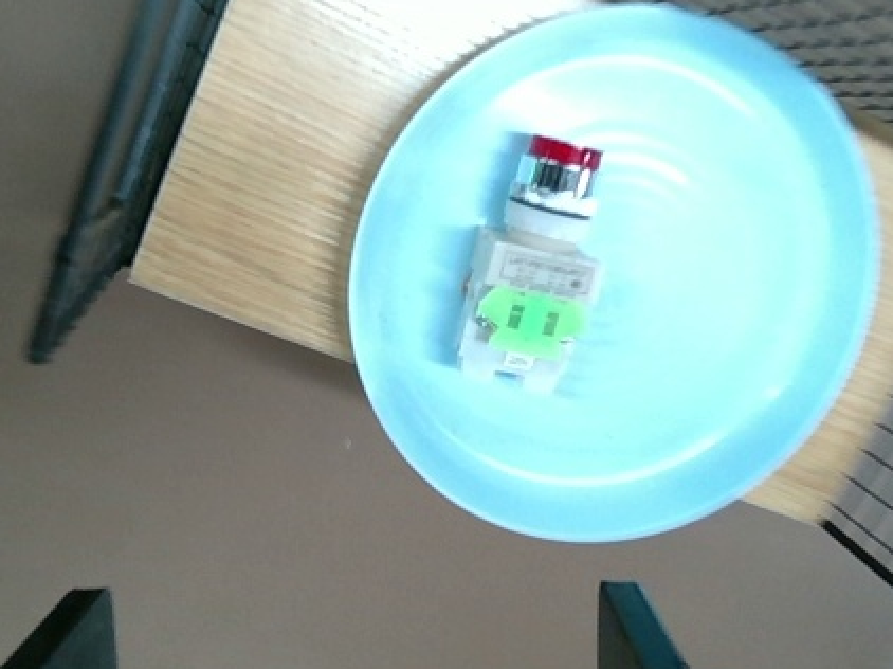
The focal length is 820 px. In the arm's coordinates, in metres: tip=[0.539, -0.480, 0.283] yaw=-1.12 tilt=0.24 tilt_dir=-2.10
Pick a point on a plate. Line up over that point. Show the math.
Plate: at (733, 236)
Where the gripper would land: (332, 366)
Gap right in the picture ≈ 0.145 m
Gap up in the picture ≈ 0.040 m
Picture right, in the arm's axes = (cos(yaw), sin(yaw)) = (cos(-1.12), sin(-1.12)) = (0.436, -0.900)
Picture up, in the arm's axes = (-sin(yaw), cos(yaw)) = (0.900, 0.436)
Move = gap right × picture right + gap up × picture up = 0.145 × (0.436, -0.900) + 0.040 × (0.900, 0.436) = (0.099, -0.113) m
Goal = tip + move = (0.539, -0.480) + (0.099, -0.113) = (0.638, -0.593) m
Distance to move = √(0.099² + (-0.113)²) = 0.150 m
Lined up to begin with (within 0.02 m)? 0.150 ≥ 0.02, so no
